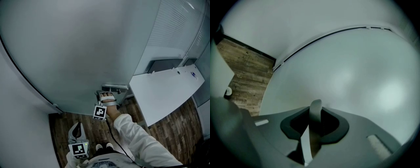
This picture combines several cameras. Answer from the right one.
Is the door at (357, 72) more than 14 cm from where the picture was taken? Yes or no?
Yes.
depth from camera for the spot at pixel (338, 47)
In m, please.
It's about 0.350 m away.
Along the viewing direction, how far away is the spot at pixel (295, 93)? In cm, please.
Approximately 44.0 cm.
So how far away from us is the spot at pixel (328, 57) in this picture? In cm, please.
It's roughly 37.4 cm from the lens.
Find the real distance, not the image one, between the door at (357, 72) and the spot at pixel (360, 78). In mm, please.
Roughly 44 mm.
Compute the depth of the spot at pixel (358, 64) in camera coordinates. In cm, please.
27.5 cm, roughly.
